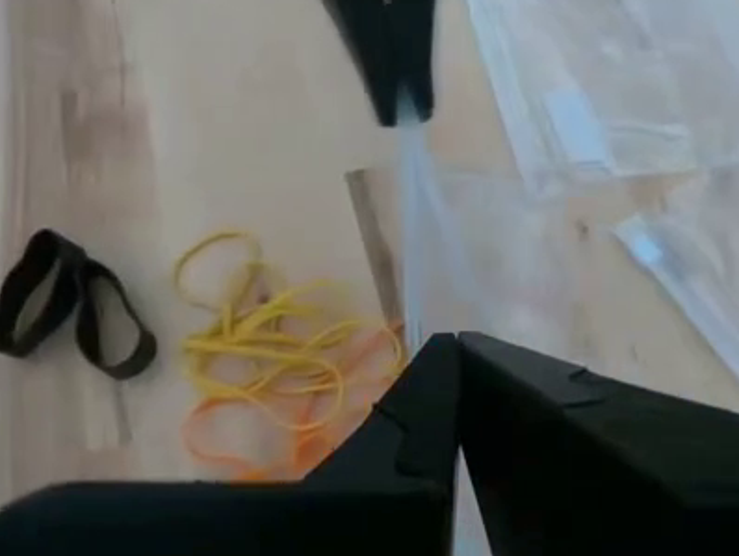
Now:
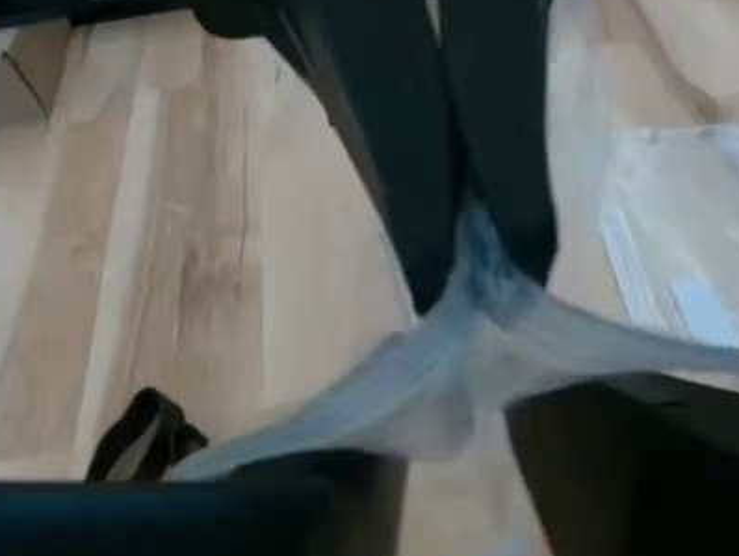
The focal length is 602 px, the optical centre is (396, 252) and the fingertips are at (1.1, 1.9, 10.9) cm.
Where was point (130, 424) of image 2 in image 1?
[31, 265]
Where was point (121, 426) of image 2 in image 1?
[22, 267]
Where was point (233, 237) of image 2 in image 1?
[112, 75]
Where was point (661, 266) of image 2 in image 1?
[536, 80]
